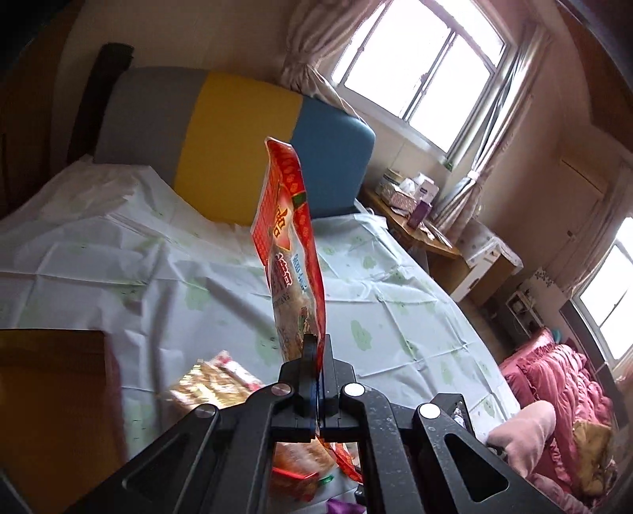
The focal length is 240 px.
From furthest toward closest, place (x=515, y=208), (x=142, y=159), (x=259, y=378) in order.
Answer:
1. (x=515, y=208)
2. (x=142, y=159)
3. (x=259, y=378)

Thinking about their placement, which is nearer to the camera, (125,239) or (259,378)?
(259,378)

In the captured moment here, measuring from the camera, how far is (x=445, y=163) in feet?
4.774

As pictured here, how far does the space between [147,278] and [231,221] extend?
0.592m

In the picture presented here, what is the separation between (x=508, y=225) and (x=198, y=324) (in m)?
2.937

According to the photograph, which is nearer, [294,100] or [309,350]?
[309,350]

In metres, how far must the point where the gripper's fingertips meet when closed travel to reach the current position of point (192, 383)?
0.188

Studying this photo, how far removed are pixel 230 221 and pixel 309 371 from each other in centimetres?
87.4

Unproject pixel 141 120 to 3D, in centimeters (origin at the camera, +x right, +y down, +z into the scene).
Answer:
(-59.1, -53.0, 54.0)

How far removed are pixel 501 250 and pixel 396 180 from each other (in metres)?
1.062

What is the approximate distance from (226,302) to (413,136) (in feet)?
4.863

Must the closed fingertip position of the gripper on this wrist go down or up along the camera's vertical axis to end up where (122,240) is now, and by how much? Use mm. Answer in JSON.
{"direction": "up", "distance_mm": 104}

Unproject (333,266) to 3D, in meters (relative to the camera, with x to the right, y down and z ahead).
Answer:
(0.062, -0.030, 0.785)

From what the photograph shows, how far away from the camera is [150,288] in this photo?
0.297 m

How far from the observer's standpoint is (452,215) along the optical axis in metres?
1.448

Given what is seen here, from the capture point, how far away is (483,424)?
0.383 m

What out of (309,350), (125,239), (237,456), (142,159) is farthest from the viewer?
(142,159)

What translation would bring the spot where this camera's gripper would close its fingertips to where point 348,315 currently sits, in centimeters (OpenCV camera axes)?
(6.9, 4.4, 34.7)

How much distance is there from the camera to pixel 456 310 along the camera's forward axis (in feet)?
2.333

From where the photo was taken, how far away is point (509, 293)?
2056 mm

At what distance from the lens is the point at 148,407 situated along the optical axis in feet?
0.658

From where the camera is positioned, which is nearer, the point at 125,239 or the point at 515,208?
the point at 125,239

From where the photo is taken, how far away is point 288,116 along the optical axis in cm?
74.0

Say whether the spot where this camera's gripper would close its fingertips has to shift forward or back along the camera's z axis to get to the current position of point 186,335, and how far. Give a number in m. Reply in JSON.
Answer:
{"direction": "forward", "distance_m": 0.159}

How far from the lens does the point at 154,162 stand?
25.13 inches

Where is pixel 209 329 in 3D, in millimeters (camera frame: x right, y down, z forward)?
(-150, 76, 319)

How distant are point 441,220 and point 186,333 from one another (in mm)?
1673
